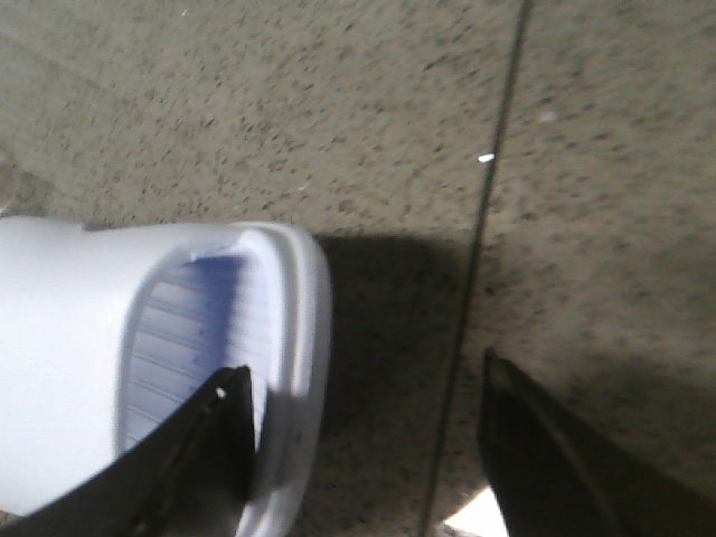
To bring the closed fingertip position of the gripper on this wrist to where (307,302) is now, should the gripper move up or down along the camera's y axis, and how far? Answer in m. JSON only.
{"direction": "up", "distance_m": 0.021}

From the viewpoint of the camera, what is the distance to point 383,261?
191mm

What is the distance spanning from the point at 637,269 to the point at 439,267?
5.7cm

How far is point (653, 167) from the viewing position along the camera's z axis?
0.490 feet

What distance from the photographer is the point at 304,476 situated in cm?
11.6

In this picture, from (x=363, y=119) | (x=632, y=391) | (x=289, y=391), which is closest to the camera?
(x=289, y=391)

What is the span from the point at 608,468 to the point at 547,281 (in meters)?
0.088

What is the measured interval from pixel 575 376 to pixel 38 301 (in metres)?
0.137

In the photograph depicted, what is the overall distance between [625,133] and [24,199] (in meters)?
0.368

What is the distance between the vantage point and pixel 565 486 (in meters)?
0.074

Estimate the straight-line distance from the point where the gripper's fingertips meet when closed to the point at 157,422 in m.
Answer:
0.055

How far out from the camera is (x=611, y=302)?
0.146m

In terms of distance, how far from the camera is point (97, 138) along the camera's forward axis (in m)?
0.337

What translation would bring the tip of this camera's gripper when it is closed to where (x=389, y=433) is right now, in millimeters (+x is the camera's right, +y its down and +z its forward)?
(8, 23, 55)

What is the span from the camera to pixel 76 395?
126mm

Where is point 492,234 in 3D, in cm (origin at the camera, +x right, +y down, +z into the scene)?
(4.3, -0.7, 17.1)

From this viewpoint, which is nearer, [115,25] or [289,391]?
[289,391]

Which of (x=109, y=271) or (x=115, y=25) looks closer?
(x=109, y=271)

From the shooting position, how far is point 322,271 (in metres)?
0.130

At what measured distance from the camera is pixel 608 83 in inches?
6.43

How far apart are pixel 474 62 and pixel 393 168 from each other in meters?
0.046

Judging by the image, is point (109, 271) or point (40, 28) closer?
point (109, 271)

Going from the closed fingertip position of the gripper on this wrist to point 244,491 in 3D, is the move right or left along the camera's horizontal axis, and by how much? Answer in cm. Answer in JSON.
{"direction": "left", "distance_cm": 2.4}

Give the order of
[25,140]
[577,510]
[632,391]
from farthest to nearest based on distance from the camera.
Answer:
[25,140] > [632,391] > [577,510]

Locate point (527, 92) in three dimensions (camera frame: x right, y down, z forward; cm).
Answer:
(5.5, -5.2, 17.8)

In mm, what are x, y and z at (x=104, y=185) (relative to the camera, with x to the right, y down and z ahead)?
(-142, -40, 316)
